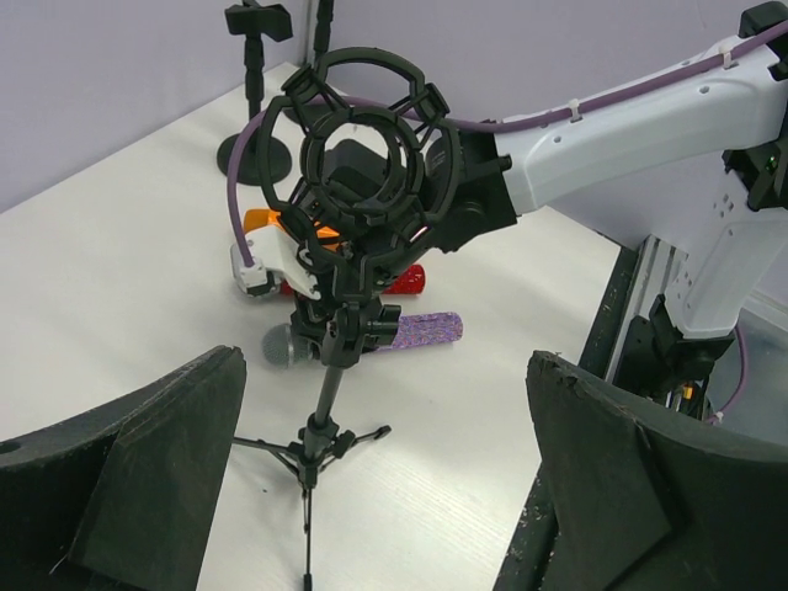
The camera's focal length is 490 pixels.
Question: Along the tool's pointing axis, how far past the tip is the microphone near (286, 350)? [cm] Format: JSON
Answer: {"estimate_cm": 20.5}

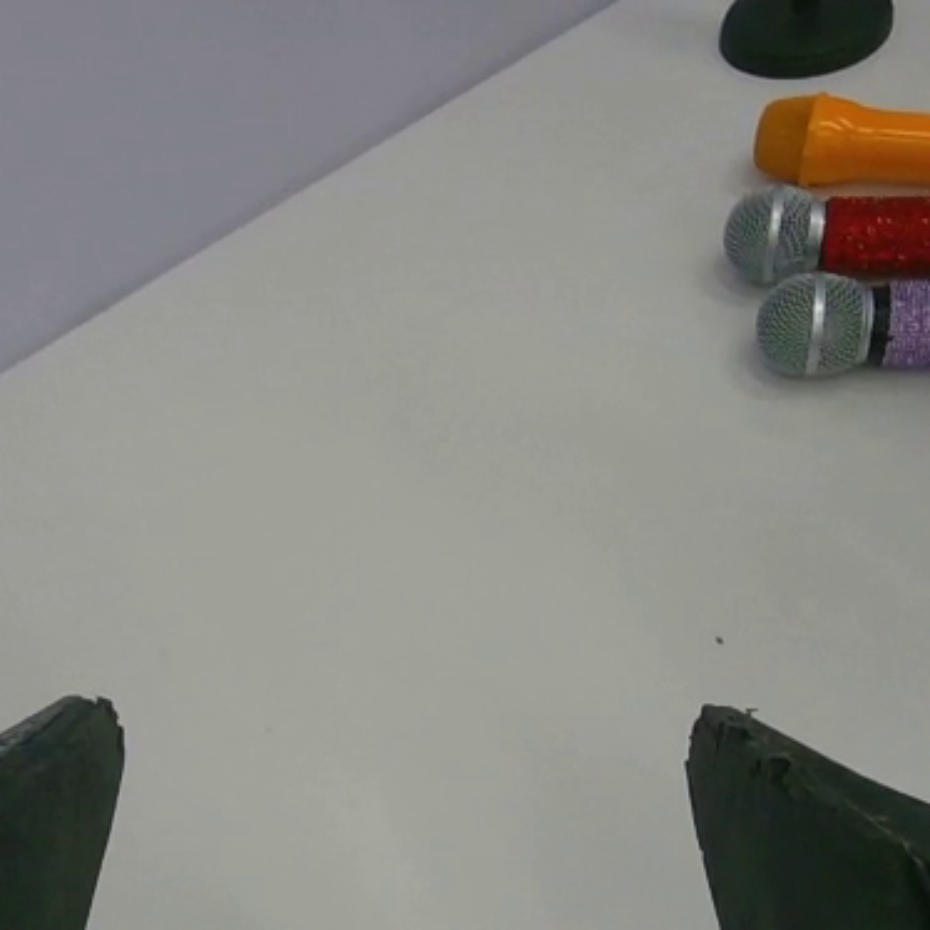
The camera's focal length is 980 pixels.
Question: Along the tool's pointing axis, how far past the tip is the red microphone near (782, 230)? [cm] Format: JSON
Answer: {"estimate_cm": 38.3}

